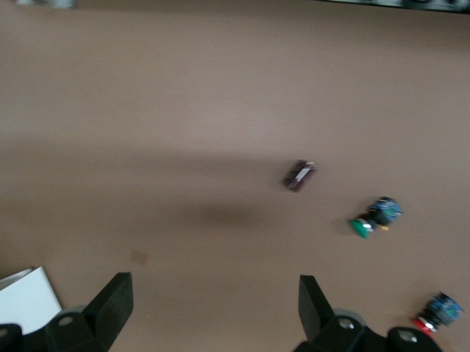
Question: How far ahead of the fingertips, along the approach axis, is the small dark component near x=299, y=176? I need it in mm. Just the number.
Answer: 305

Question: Say whether the green-capped button near x=373, y=218 is less than 930 mm from the pincer tips.
Answer: yes

Question: To get my fingers lined up with the small dark component near x=299, y=176, which way and how far do I move sideways? I need it in mm. Just the number. Count right as positive.
Answer: +117

Question: Compute the up-down displacement of the small dark component near x=299, y=176 from the gripper's pointing axis in the end effector's frame. I need it in mm. Just the number. Use signs: + is down.
Answer: -26

